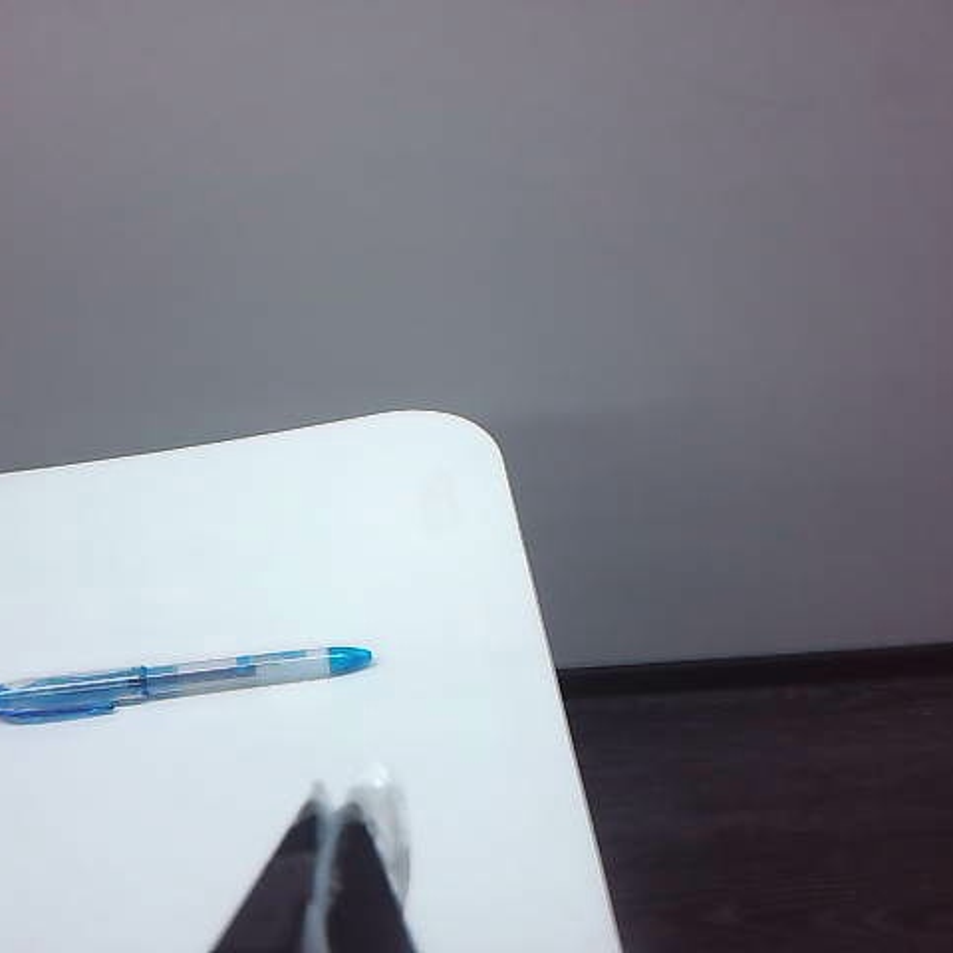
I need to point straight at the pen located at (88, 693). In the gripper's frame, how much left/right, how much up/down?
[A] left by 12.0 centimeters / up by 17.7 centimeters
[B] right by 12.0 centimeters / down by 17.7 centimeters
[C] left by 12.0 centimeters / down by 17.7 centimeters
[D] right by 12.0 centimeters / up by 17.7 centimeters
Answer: C
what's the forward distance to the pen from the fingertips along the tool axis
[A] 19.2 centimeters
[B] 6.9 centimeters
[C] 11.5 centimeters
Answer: A
